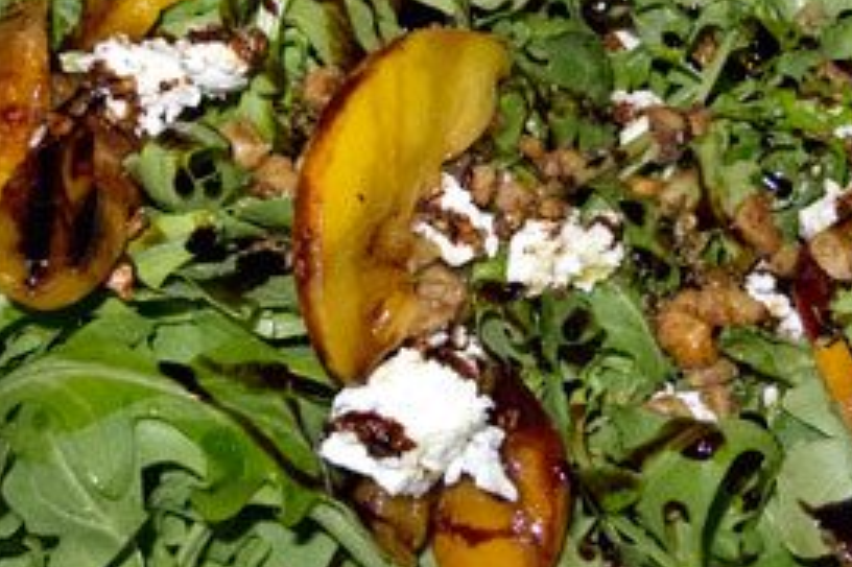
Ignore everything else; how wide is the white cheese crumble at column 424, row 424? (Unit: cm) 2.7 centimetres
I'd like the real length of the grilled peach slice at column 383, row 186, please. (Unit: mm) 60 millimetres
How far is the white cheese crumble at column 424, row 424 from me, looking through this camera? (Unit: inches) 15.1 inches
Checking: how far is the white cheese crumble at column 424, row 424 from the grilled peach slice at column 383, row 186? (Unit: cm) 4.3 centimetres
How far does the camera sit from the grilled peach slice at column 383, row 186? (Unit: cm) 39.6 centimetres
